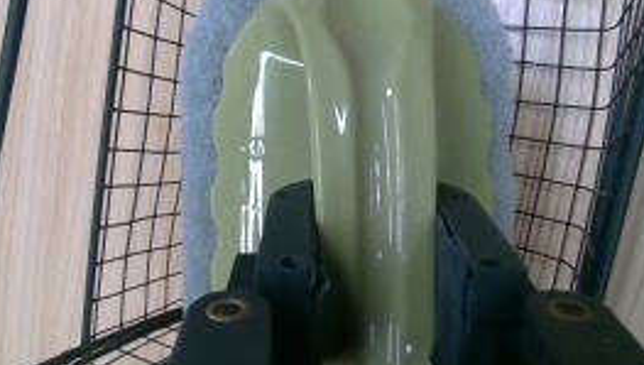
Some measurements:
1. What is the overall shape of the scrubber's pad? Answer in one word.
Oval
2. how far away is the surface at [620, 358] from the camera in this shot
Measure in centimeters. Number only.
6
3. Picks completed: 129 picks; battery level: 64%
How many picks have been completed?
129 picks have been completed.
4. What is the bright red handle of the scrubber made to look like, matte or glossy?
The scrubber's handle is green, not red, and it looks glossy.
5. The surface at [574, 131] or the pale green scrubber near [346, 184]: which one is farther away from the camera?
surface at [574, 131]
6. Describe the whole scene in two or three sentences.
A scrubber with a glossy green plastic handle and a grey pad sits in a dark wire basket on a light wood-grain surface. Two black gripper fingers reach in from the bottom of the view, on either side of the handle.
